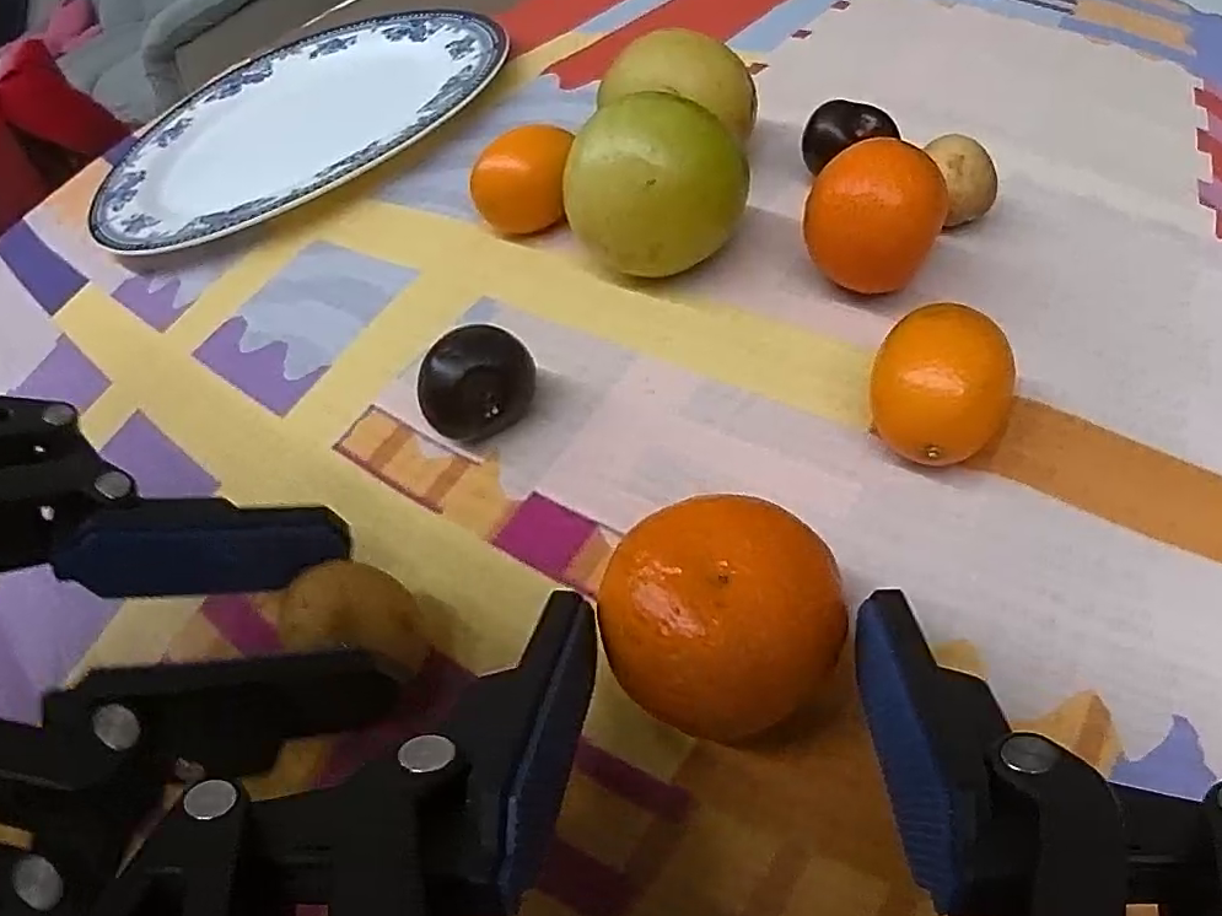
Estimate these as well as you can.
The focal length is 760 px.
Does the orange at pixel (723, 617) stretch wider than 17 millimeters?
Yes.
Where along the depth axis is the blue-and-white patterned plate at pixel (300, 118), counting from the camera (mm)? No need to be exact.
300 millimeters.
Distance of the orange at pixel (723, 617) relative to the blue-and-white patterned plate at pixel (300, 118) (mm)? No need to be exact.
327 millimeters.
